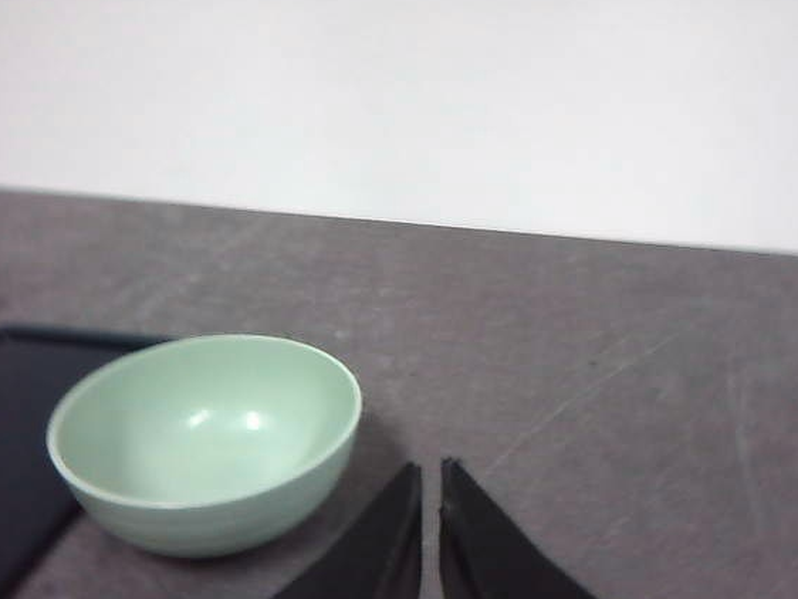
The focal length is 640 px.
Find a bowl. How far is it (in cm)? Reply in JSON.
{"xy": [198, 444], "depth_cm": 36.5}
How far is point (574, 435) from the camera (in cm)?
38.7
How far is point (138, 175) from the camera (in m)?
0.753
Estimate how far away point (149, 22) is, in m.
0.678
